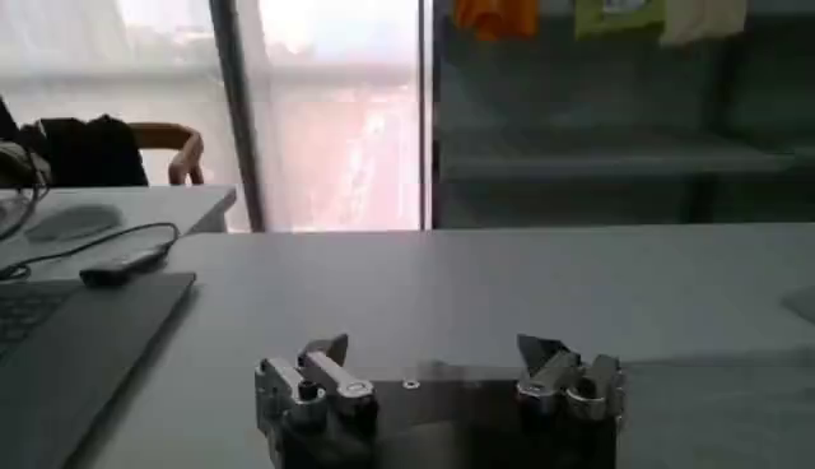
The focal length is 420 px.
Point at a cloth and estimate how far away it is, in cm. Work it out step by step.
Location: (516, 23)
Endpoints: (453, 20), (536, 20)
Size in pixels = 536 - 453 = 83 px
Physical size ~ 17.7 cm
Distance from the camera = focal length * physical size / size in pixels = 420 * 17.7 / 83 = 89.6 cm
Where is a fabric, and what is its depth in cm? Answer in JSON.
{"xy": [89, 151], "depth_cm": 133.9}
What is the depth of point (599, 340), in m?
0.336
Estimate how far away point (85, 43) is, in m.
1.495
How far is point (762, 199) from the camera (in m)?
1.409
